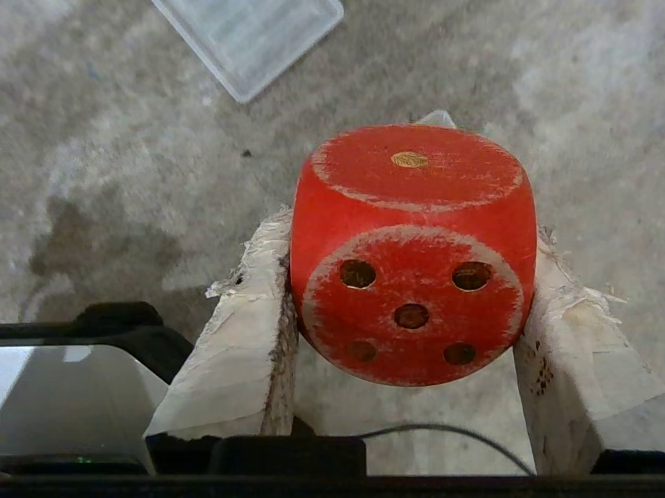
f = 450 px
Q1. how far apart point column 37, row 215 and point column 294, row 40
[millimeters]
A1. 432 mm.

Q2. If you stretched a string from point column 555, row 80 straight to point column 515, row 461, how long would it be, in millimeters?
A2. 510 mm.

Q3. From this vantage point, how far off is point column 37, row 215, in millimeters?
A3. 649 mm.

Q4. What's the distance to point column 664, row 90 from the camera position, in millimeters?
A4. 545 mm.

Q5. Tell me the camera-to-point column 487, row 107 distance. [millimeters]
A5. 570 mm.

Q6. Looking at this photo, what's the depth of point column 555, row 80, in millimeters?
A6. 559 mm.

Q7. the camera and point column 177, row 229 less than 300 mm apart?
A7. Nope.

